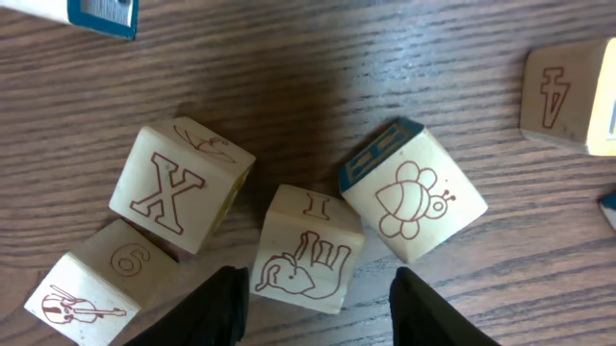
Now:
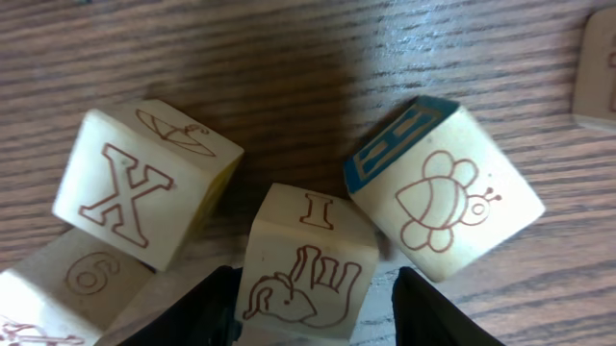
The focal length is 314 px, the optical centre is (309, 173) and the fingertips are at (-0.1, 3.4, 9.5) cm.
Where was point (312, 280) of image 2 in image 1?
[312, 259]
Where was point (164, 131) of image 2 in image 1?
[196, 142]
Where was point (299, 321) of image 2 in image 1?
[300, 293]
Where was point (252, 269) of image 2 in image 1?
[265, 250]
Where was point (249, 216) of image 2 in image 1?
[259, 212]
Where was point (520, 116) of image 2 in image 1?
[479, 130]
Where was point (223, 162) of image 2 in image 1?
[242, 167]
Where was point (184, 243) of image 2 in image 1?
[210, 231]
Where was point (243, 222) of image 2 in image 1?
[254, 217]
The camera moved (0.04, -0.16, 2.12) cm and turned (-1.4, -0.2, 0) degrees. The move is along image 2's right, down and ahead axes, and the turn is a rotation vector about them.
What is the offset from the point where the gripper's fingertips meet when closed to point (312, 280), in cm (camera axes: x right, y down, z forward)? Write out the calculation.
Same point in image 1: (312, 259)
Lens distortion: small
Corrected for the turn = (312, 259) rotated by (1.4, 0.2, 0) degrees = (313, 251)
Parallax in y = 251 - 280 = -29 px
Pixels from centre = 251 - 173 = 78 px
Depth = (focal length * move down - pixels from centre * move ahead) / parallax = (314 * (-0.16) - 78 * 2.12) / (-29) = (-50.24 - 165.36) / (-29) = -215.6 / (-29) = 7.4 cm
Right of the camera = (x - centre x) * depth / focal length = (312 - 309) * 7.4 / 314 = 0.1 cm
Down from the camera = (y - centre y) * depth / focal length = (280 - 173) * 7.4 / 314 = 2.5 cm
Offset = (right, down, depth) - fingertips = (0.1, 2.5, 7.4) - (-0.1, 3.4, 9.5) = (0.2, -0.9, -2.1) cm
Between the fingers? maybe
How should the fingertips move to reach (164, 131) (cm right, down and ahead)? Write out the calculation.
Same point in image 1: (196, 142)
Lens distortion: small
Corrected for the turn = (196, 142) rotated by (1.4, 0.2, 0) degrees = (197, 134)
Parallax in x = 197 - 164 = 33 px
Pixels from centre = 197 - 309 = -112 px
Depth = (focal length * move right - pixels from centre * move ahead) / parallax = (314 * 0.04 - (-112) * 2.12) / 33 = (12.56 - (-237.44)) / 33 = 250 / 33 = 7.6 cm
Right of the camera = (x - centre x) * depth / focal length = (164 - 309) * 7.6 / 314 = -3.5 cm
Down from the camera = (y - centre y) * depth / focal length = (131 - 173) * 7.6 / 314 = -1.0 cm
Offset = (right, down, depth) - fingertips = (-3.5, -1.0, 7.6) - (-0.1, 3.4, 9.5) = (-3.4, -4.4, -1.9) cm
Between the fingers? no
